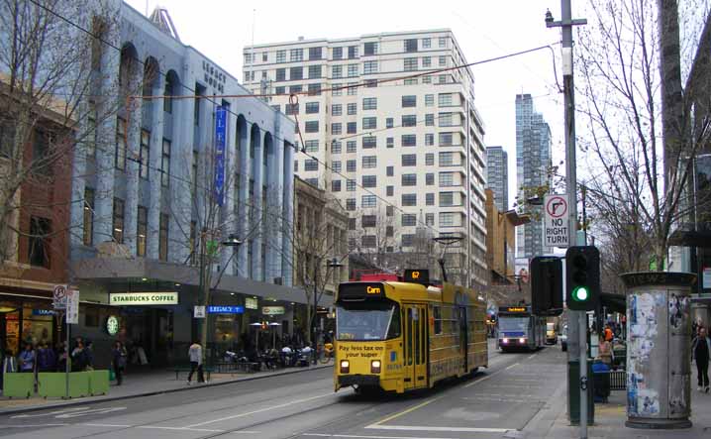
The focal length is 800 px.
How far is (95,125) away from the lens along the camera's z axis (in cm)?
2278

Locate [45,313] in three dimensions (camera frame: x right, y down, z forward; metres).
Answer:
(-12.34, 3.74, 31.75)

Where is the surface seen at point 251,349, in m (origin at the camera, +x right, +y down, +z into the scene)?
(-5.58, 6.93, 42.69)

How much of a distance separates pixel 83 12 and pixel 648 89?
17.0m

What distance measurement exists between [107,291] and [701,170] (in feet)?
83.3

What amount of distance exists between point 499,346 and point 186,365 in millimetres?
23882

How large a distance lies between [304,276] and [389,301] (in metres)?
31.8

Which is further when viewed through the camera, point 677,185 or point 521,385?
point 521,385

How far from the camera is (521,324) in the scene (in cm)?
5300

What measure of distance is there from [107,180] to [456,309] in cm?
1754

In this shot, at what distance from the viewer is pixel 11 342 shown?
101ft

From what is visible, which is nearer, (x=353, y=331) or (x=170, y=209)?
(x=353, y=331)

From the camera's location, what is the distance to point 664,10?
2088cm

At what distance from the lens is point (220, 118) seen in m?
43.5

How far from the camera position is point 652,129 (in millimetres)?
21500

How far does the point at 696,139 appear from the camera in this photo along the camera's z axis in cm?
2081

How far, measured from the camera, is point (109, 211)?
3584cm

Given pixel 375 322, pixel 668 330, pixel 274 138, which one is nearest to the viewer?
pixel 668 330

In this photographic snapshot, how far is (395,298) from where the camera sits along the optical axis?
21.5m

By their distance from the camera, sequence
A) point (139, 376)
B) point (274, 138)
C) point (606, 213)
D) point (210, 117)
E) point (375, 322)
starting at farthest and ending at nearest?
1. point (274, 138)
2. point (210, 117)
3. point (139, 376)
4. point (606, 213)
5. point (375, 322)

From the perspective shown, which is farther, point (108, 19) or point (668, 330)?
point (108, 19)

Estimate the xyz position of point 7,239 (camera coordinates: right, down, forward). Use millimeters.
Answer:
(-10460, 595, 24000)

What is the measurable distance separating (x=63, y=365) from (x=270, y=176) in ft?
88.0
